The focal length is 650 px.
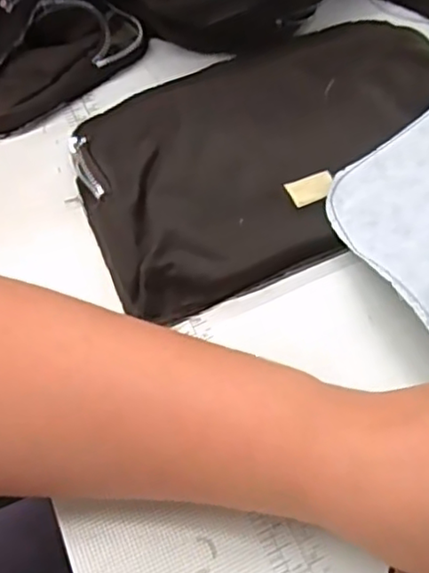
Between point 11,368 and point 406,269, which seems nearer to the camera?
point 11,368

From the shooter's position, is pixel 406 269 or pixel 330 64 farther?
pixel 330 64

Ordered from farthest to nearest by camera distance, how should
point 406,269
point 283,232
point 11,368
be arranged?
point 283,232 > point 406,269 > point 11,368

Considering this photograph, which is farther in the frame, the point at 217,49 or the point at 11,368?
the point at 217,49

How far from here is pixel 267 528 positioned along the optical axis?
0.291m

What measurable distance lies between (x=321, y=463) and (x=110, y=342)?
0.330ft

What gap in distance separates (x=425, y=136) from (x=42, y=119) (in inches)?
9.76

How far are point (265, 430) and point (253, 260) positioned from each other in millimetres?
119

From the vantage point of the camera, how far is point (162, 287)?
34.9 cm

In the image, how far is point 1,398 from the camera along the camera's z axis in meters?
0.259

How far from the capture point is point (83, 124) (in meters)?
0.434

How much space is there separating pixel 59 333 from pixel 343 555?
15.4cm

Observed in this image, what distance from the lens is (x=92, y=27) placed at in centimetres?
44.4

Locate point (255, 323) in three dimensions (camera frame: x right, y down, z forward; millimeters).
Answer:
(22, 19, 345)

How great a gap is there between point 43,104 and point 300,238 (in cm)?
20.7

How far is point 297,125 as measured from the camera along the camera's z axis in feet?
1.315

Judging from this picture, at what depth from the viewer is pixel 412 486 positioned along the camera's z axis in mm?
234

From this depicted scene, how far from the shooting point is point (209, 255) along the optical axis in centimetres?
35.5

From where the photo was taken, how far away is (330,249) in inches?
13.85

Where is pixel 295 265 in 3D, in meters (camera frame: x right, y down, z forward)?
(0.045, -0.012, 0.358)

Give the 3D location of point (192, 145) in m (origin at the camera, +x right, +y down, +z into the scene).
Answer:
(-0.012, -0.083, 0.389)

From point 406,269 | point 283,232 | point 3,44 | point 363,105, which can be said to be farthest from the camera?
point 3,44

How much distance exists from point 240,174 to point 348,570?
0.217 metres
